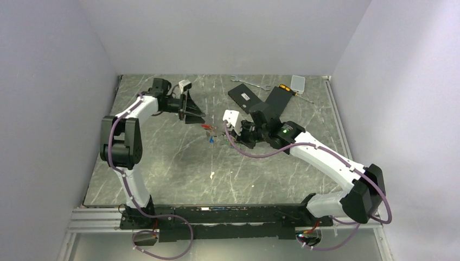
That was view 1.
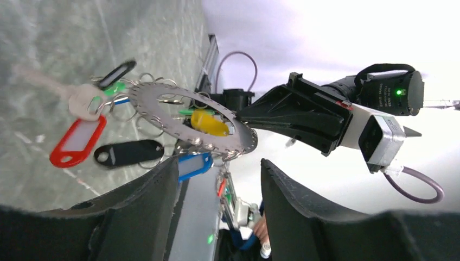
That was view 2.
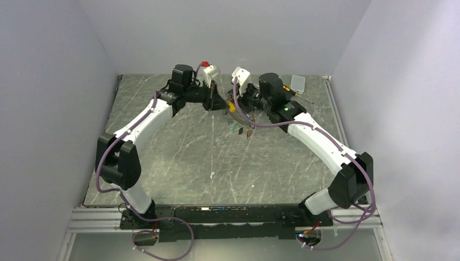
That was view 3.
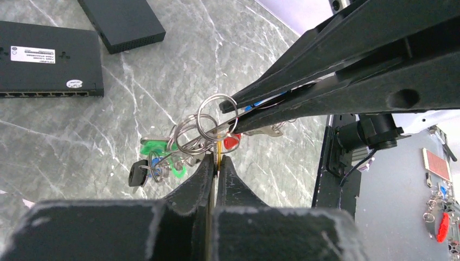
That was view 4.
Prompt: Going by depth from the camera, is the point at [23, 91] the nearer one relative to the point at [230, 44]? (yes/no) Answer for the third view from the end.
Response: Yes.

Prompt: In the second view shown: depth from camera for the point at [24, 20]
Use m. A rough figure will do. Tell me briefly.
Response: It's roughly 0.21 metres from the lens.

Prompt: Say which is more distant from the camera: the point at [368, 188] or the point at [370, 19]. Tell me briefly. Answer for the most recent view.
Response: It's the point at [368, 188].

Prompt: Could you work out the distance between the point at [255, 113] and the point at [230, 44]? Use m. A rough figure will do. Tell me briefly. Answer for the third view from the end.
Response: roughly 0.62 metres

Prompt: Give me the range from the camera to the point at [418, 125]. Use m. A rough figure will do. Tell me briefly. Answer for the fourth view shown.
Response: I'd say 0.41 metres.

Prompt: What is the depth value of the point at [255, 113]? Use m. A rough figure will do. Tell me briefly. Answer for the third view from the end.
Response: I'd say 0.29 metres.

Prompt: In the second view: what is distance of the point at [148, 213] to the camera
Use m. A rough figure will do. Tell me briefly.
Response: Looks like 0.09 metres.

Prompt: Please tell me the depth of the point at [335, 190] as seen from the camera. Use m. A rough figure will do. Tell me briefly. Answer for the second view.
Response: 1.99 metres or so.

